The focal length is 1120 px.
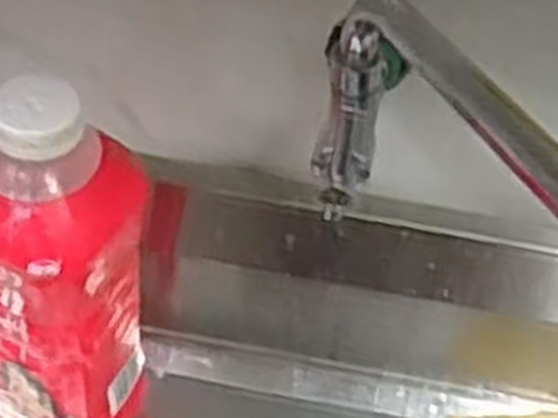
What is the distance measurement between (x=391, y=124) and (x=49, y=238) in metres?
0.22

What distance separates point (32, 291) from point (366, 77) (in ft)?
0.60

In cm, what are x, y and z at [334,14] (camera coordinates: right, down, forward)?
(2.8, -9.8, 55.7)

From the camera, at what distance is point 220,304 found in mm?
728

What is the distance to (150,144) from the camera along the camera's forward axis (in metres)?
0.64

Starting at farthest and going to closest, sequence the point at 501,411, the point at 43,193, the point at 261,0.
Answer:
1. the point at 501,411
2. the point at 261,0
3. the point at 43,193

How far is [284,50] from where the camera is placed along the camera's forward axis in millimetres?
580

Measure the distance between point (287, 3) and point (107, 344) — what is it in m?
0.20

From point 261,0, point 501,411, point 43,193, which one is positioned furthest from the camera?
point 501,411

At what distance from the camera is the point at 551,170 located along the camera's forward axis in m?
0.36

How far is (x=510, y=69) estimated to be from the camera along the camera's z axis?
1.919 feet

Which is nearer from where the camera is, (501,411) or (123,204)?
(123,204)

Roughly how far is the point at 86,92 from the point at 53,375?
15.9 centimetres

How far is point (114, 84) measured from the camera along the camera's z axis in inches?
24.47

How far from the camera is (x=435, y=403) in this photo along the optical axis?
70.4 cm

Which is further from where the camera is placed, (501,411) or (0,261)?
(501,411)

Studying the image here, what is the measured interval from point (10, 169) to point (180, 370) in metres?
0.25

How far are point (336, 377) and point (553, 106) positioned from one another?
231mm

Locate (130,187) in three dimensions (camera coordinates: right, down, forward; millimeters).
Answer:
(-69, -10, 527)

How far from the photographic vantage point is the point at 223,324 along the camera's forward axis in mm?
729

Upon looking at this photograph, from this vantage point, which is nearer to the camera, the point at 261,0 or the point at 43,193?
the point at 43,193

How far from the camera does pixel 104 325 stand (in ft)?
1.86

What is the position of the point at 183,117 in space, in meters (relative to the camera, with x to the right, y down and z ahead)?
(-0.054, -0.052, 0.628)
